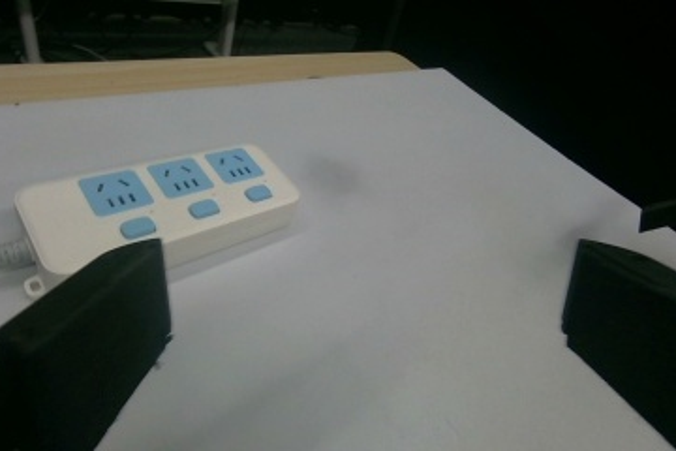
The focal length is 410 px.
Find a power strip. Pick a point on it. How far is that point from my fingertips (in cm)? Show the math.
Where the fingertips would meet: pixel (363, 252), depth ≈ 11.4 cm
Power strip: pixel (203, 202), depth ≈ 26.4 cm
Forward = object depth − fingertip depth = 26.4 − 11.4 = 15.0 cm
Right of the fingertips ≈ -9.1 cm
Down from the fingertips ≈ -2.3 cm
Distance = √(forward² + right² + down²) = √(15.0² + (-9.1)² + (-2.3)²) = 17.7 cm
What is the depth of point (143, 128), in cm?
34.4
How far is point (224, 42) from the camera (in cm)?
142.1
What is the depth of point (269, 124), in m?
0.405
